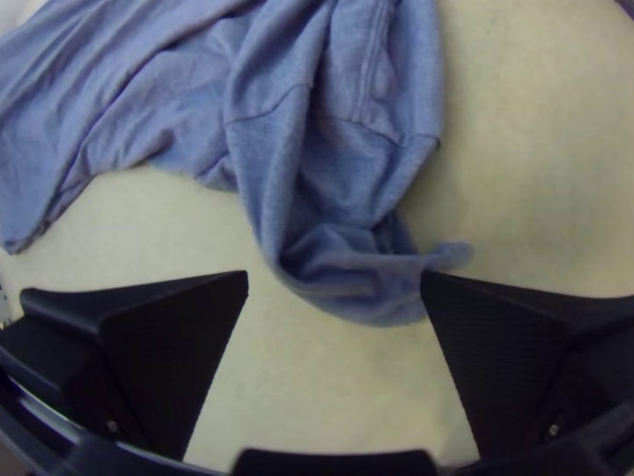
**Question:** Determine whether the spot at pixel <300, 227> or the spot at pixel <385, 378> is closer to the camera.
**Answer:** Between the spot at pixel <300, 227> and the spot at pixel <385, 378>, the one closer to the camera is the spot at pixel <300, 227>.

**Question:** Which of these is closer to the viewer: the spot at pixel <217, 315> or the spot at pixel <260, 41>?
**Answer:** In the comparison between the spot at pixel <217, 315> and the spot at pixel <260, 41>, the closer to the camera is the spot at pixel <217, 315>.

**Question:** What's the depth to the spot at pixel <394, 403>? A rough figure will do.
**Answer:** The picture puts the spot at pixel <394, 403> at a depth of 16 cm.

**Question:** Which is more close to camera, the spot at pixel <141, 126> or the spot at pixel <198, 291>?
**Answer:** Of the spot at pixel <141, 126> and the spot at pixel <198, 291>, nearest the camera position is the spot at pixel <198, 291>.

